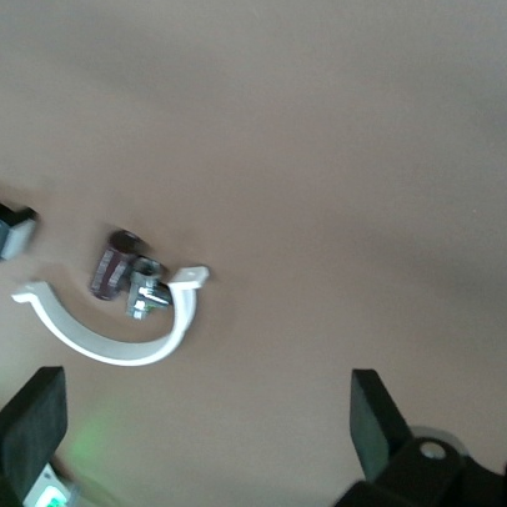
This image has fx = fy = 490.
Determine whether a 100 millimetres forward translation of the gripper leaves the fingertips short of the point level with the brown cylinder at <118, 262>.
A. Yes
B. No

A.

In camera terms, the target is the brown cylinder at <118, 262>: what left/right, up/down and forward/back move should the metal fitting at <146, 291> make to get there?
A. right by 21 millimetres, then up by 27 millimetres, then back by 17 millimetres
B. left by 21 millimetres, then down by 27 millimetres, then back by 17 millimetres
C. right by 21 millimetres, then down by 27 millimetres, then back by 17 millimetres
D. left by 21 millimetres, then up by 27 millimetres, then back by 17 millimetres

D.

